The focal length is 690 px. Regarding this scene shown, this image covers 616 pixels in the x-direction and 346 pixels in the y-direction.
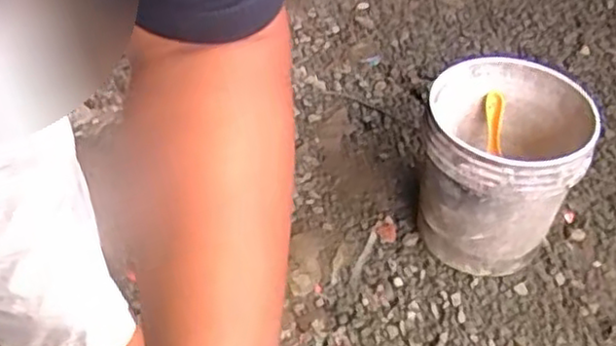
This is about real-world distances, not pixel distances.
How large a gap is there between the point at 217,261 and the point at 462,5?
5.948 feet

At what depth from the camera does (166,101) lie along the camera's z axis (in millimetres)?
372

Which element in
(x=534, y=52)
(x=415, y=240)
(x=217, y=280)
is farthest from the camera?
(x=534, y=52)

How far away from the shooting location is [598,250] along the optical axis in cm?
137.8

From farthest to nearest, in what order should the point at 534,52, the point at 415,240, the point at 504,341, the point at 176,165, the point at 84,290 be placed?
the point at 534,52 > the point at 415,240 > the point at 504,341 > the point at 84,290 > the point at 176,165

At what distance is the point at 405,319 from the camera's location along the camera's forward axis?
49.50 inches

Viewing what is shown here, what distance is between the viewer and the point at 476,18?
1.961m

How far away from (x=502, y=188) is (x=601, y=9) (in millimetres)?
1157

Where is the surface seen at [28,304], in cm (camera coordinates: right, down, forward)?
(-24.7, 11.6, 61.5)

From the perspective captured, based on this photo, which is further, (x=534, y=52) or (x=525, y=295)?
(x=534, y=52)

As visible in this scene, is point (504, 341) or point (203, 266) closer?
point (203, 266)

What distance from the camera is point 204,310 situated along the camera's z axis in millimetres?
319

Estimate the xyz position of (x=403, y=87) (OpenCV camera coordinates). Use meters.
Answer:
(0.236, -0.212, 1.715)

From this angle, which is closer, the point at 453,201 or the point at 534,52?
the point at 453,201

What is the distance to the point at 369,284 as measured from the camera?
1313mm

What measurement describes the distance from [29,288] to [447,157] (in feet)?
2.403

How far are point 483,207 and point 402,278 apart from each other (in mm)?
235

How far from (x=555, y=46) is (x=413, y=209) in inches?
29.20

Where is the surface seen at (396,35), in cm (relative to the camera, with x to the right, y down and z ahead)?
(24.0, -37.2, 187.9)

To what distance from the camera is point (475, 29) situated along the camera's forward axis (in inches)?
75.30

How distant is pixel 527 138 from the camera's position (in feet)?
4.524

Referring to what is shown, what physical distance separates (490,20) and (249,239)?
1749mm

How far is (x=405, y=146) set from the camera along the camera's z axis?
156.6 centimetres
